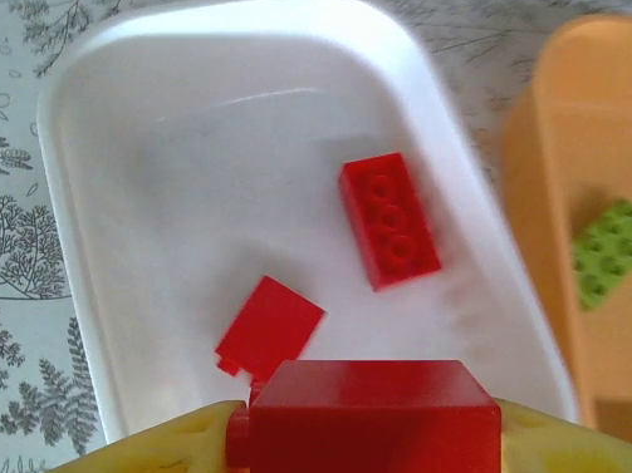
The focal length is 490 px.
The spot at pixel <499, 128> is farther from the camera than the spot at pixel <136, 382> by 3.7 inches.
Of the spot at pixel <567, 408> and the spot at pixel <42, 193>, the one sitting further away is the spot at pixel <42, 193>.
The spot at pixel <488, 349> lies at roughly 8.6 inches from the camera.
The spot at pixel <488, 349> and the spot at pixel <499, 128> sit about 5.5 inches from each other.
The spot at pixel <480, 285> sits 8.5 inches from the camera.
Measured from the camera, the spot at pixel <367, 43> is 9.2 inches away.
